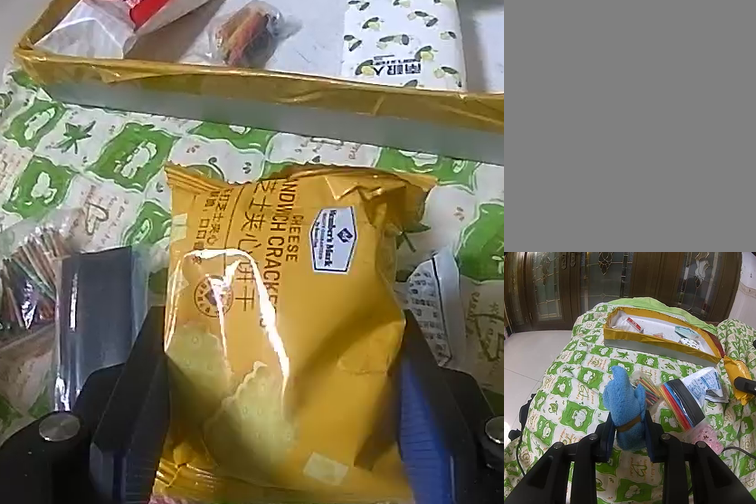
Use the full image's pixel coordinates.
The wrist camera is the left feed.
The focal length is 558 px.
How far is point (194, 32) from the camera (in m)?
0.329
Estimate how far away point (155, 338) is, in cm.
10.7
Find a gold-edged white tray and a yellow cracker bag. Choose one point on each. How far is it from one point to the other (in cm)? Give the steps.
Gold-edged white tray: at (285, 98), depth ≈ 23.0 cm
Yellow cracker bag: at (285, 310), depth ≈ 10.2 cm
Offset across the image ≈ 5.8 cm
Depth offset = 23.0 - 10.2 = 12.8 cm
Total distance = √(offset across the image² + depth offset²) = √(5.8² + 12.8²) = 14.1 cm
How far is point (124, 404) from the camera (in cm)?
8.6
